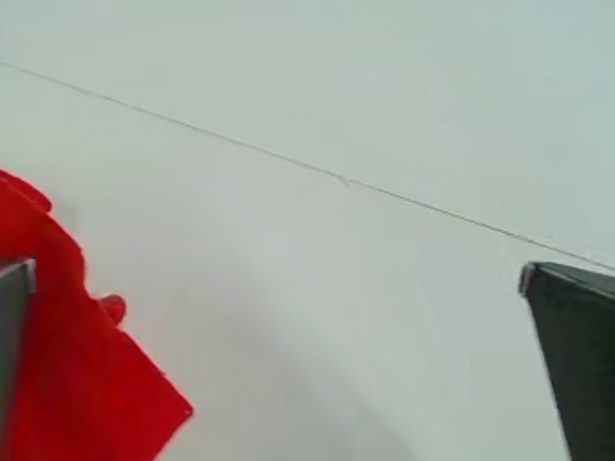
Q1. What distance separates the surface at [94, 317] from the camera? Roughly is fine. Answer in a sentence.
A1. I'd estimate 11 centimetres.

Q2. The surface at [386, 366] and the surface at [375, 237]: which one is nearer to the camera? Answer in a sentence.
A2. That would be the surface at [386, 366].

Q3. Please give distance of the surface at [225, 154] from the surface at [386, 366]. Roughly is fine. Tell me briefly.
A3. Looks like 8 centimetres.

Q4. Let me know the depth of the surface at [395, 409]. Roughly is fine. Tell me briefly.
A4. Depth: 14 centimetres.

